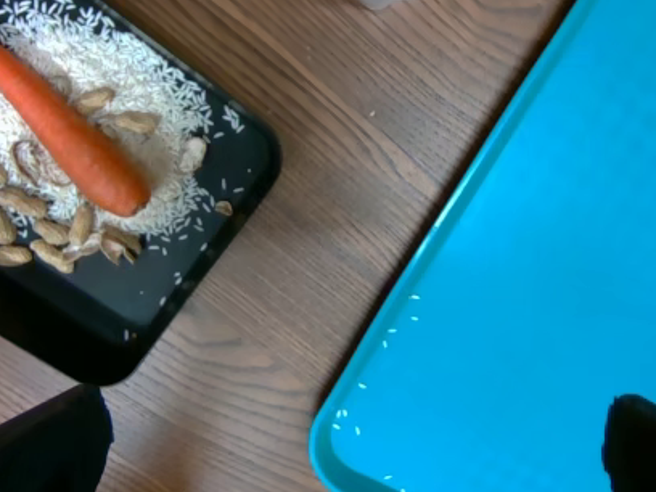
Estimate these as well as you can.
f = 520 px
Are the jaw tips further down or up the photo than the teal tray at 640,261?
The jaw tips are further down in the photo.
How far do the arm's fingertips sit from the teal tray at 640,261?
It's 12.6 inches.
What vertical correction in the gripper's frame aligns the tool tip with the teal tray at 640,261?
Shift 4.0 inches down.
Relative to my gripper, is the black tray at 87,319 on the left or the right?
left
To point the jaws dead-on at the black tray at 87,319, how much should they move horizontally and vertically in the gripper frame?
Go 6.8 inches left and 4.8 inches down.
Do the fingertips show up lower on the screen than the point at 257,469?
No.
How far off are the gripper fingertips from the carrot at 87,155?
It's 9.6 inches.
